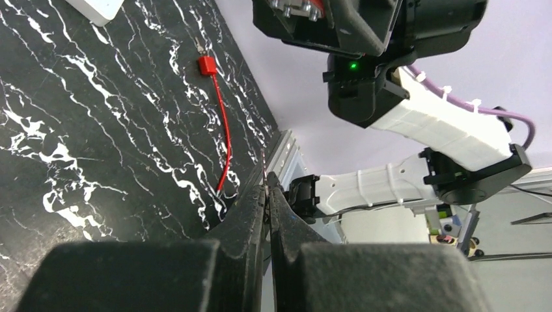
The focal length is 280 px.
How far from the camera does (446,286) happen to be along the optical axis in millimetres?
31

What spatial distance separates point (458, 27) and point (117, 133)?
381 mm

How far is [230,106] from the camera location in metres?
0.602

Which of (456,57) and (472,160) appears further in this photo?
(456,57)

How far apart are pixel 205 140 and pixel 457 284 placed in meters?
0.501

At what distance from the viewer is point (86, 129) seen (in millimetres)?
333

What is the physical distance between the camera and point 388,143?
764 mm

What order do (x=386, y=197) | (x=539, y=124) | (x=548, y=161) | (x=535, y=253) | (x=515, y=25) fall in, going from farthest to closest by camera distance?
1. (x=535, y=253)
2. (x=548, y=161)
3. (x=539, y=124)
4. (x=515, y=25)
5. (x=386, y=197)

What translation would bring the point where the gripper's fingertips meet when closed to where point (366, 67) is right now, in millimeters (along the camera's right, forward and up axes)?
(88, 100, 99)

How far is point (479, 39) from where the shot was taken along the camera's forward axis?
22.09 inches

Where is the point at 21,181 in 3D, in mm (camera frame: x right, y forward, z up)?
(-241, 268, -22)

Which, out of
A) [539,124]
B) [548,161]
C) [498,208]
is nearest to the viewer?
[539,124]

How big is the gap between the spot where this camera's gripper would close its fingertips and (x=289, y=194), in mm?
449

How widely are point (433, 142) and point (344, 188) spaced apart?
21.1 cm

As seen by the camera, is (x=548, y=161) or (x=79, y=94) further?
(x=548, y=161)

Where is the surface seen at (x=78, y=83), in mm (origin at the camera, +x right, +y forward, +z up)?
(-232, 335, 91)

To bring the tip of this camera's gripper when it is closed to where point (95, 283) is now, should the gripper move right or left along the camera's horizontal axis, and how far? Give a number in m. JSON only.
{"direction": "left", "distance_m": 0.017}

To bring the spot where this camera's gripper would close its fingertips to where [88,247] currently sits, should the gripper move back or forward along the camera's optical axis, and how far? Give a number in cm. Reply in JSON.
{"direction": "back", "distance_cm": 11.6}

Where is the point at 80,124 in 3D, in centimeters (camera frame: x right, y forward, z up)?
(-22.4, 32.7, 4.0)

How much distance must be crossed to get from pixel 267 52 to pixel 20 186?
0.582 metres

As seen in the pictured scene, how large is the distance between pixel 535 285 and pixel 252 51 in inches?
112.39

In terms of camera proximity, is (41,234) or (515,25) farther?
(515,25)

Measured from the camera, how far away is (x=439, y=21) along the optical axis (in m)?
0.207

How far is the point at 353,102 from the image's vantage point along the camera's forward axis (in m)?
0.273

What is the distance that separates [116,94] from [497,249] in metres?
3.202

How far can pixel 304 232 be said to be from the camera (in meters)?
0.085

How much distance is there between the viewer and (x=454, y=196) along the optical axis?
16.30 inches
